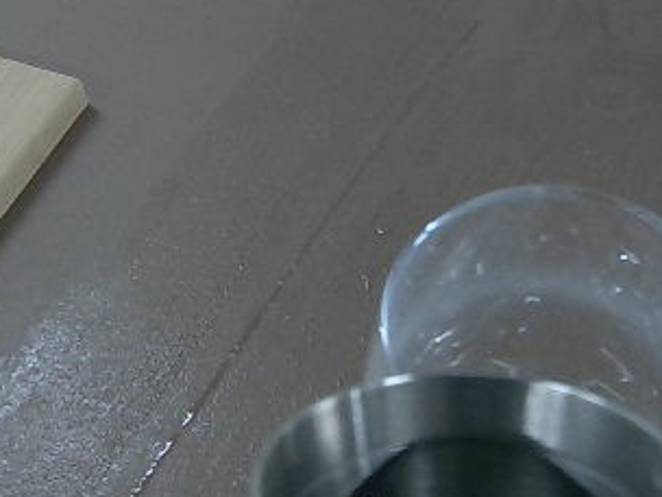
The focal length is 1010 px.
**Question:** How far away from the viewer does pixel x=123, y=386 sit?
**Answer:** 40.4 cm

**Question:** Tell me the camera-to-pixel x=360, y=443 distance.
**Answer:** 18.7 cm

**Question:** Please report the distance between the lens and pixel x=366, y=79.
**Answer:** 49.3 cm

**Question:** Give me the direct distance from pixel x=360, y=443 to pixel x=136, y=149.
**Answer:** 31.8 cm

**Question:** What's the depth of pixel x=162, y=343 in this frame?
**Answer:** 41.4 cm

